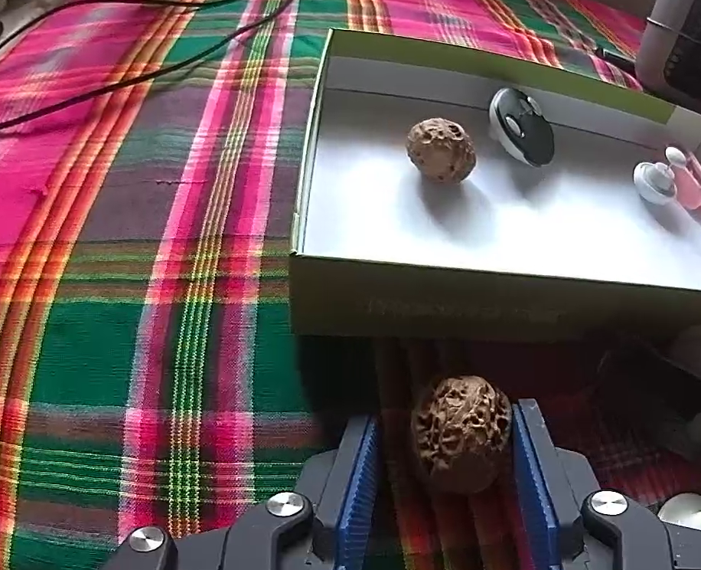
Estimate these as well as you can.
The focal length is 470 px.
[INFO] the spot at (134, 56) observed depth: 24.0 cm
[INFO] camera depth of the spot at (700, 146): 23.0 cm
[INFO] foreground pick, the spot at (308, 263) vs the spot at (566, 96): the spot at (308, 263)
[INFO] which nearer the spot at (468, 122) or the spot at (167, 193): the spot at (167, 193)
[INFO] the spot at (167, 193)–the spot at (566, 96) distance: 20.3 cm
